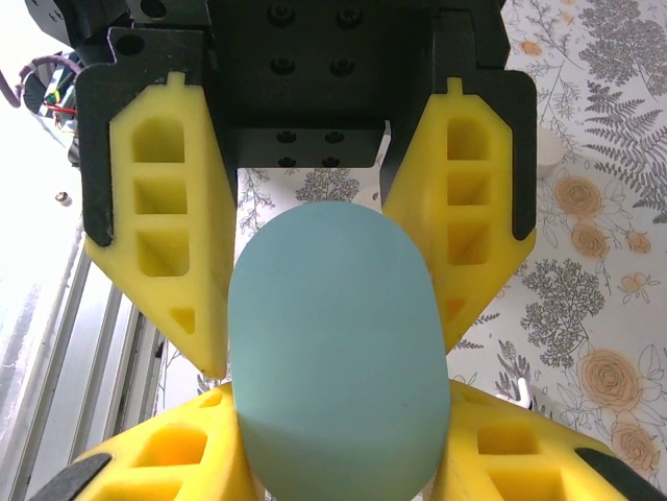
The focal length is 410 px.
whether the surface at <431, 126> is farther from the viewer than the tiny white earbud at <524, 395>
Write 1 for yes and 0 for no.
0
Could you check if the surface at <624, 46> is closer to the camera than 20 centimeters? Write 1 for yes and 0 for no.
0
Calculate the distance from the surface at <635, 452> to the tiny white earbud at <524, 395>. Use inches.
Best guess: 3.1 inches.
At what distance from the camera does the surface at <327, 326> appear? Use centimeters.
I'd estimate 7.4 centimeters.
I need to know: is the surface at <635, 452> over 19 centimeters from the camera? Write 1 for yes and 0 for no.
1
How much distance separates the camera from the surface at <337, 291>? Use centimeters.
7.6 centimeters from the camera.
